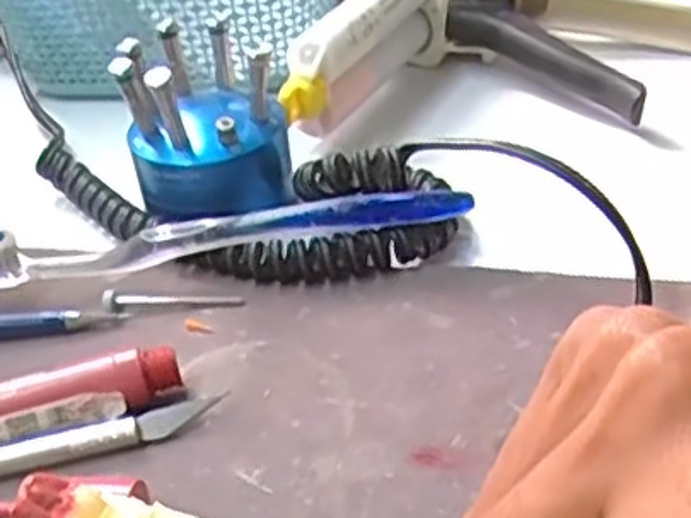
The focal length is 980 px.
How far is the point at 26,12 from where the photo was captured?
1.459 ft

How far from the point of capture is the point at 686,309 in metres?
0.30

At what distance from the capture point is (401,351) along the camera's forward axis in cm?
30.0

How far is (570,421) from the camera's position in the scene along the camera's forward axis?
0.557 ft

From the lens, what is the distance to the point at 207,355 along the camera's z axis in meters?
0.31

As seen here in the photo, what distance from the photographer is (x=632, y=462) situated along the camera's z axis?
0.15 m

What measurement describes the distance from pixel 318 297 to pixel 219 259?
37mm

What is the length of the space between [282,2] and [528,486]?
1.040 ft

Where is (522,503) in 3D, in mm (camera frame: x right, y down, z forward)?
(28, 39, 155)

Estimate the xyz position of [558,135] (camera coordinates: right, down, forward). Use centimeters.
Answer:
(9.5, -5.5, 43.5)

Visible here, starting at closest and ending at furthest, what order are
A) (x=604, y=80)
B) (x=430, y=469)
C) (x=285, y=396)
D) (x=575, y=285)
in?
(x=430, y=469) < (x=285, y=396) < (x=575, y=285) < (x=604, y=80)

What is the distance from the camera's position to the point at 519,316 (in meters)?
0.31

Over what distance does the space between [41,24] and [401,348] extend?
25.4 cm

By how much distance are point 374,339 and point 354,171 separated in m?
0.06

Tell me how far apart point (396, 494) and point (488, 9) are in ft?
0.83

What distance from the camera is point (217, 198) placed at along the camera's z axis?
1.163 feet

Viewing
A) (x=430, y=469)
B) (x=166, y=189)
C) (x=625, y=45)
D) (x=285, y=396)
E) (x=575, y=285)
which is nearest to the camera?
(x=430, y=469)

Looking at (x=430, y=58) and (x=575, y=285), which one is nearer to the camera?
(x=575, y=285)

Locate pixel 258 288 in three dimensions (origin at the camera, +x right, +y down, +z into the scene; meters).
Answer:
(-0.030, 0.010, 0.332)

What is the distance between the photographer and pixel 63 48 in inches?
17.85

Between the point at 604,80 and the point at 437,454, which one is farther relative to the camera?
the point at 604,80

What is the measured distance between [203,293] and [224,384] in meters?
0.05

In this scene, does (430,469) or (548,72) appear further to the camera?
(548,72)
